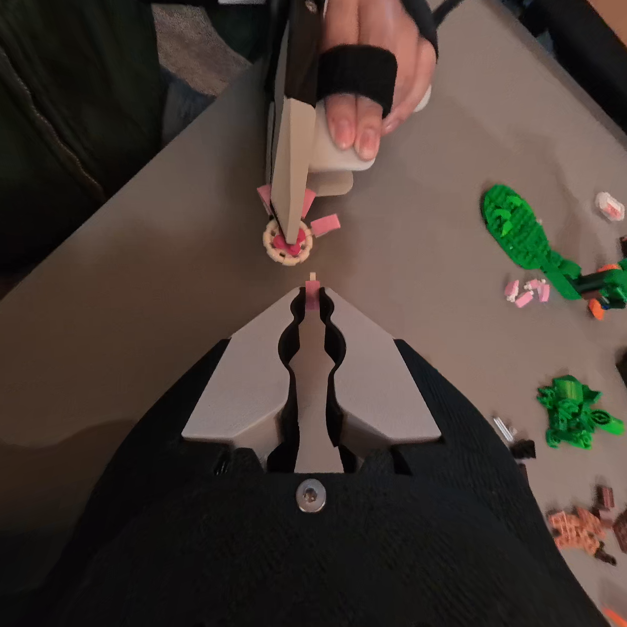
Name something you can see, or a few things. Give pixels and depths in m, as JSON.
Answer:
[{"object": "flower assembly", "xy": [288, 246], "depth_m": 0.147}]

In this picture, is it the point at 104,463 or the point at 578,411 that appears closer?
the point at 104,463

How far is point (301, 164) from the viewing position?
0.428ft

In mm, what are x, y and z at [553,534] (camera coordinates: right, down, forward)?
(199, 183, 218)

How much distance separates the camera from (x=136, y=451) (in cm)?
6.2

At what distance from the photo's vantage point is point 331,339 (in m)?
0.104

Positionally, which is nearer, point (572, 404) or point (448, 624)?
point (448, 624)

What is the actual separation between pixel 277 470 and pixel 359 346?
0.118m

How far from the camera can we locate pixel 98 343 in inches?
5.76

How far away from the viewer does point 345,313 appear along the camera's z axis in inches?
4.35

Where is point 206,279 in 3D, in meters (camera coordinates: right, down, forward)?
(-0.069, -0.022, 0.170)

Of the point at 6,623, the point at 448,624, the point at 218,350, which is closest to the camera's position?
the point at 448,624

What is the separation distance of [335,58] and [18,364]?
8.68 inches

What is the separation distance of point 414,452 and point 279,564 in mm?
36

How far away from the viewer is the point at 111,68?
0.195 m

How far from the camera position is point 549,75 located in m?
0.346

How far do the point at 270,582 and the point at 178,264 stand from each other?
0.543ft

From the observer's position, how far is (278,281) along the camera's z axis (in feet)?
0.608
